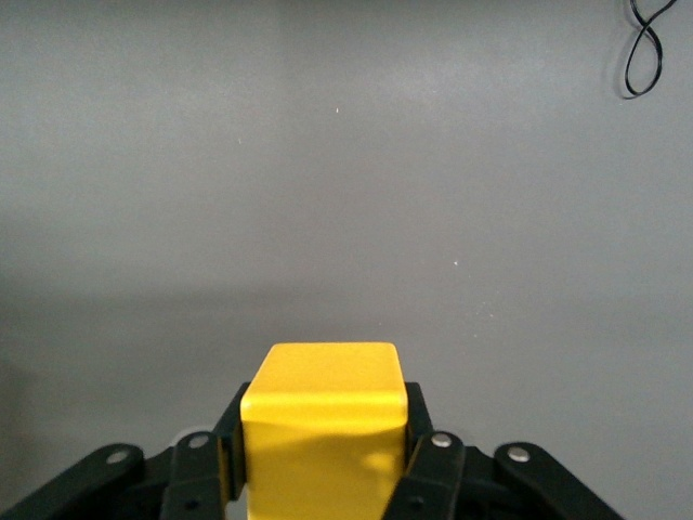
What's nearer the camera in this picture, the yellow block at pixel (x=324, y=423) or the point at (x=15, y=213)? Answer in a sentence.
From the camera's viewpoint, the closer of the yellow block at pixel (x=324, y=423) and the point at (x=15, y=213) is the yellow block at pixel (x=324, y=423).
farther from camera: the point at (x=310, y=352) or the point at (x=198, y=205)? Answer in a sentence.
In this photo, of the point at (x=310, y=352) and the point at (x=198, y=205), the more distant one is the point at (x=198, y=205).
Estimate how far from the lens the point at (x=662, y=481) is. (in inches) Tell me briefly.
The depth at the point at (x=662, y=481) is 23.4 inches.
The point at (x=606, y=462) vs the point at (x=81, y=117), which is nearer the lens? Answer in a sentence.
Weighing the point at (x=606, y=462) against the point at (x=81, y=117) for camera distance, the nearer is the point at (x=81, y=117).
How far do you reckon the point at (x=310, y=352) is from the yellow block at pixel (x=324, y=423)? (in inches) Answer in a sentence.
The distance from the point at (x=310, y=352) to the yellow block at pixel (x=324, y=423) is 1.5 inches.
